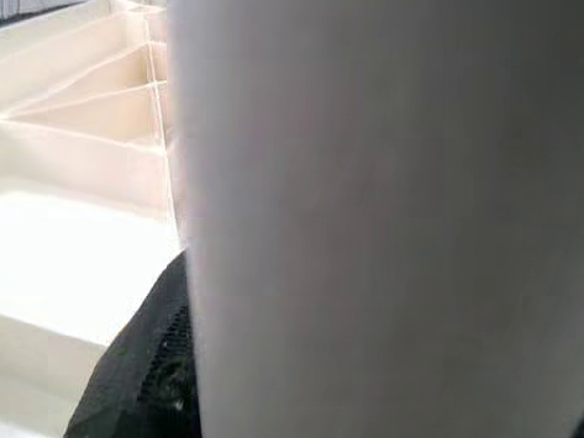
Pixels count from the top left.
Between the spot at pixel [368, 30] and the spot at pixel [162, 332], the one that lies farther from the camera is the spot at pixel [162, 332].
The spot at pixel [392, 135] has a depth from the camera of 4.6 cm.
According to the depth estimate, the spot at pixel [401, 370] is 5.9 cm from the camera.
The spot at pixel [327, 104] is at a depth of 4.6 cm.
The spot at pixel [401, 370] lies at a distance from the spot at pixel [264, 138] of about 3.1 cm.
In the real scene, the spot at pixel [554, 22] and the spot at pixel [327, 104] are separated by 2.0 cm, point to point.
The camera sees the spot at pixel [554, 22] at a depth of 4.1 cm.
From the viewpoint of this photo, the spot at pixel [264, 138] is 5.0 cm away.
